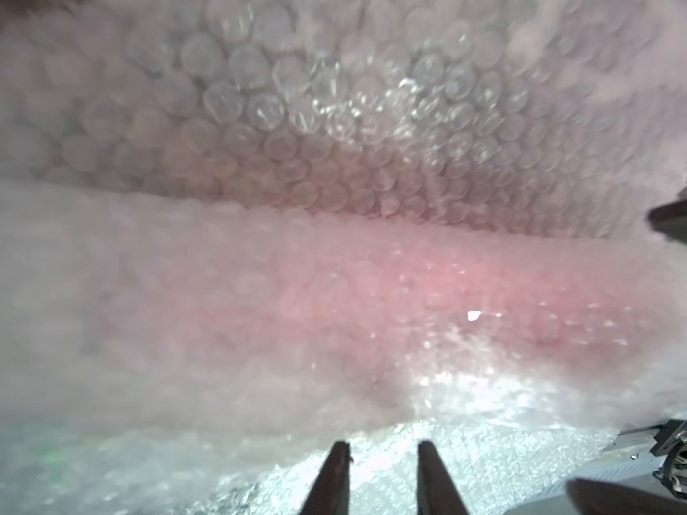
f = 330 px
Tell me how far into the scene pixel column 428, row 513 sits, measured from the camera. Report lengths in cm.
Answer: 6.7
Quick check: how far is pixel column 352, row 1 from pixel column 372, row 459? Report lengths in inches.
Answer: 8.7
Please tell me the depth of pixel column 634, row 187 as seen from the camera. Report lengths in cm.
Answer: 15.0
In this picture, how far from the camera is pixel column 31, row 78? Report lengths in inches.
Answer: 3.8
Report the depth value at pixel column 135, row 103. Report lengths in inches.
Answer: 4.0
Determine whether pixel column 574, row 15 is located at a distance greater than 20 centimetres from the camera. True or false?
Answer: False.
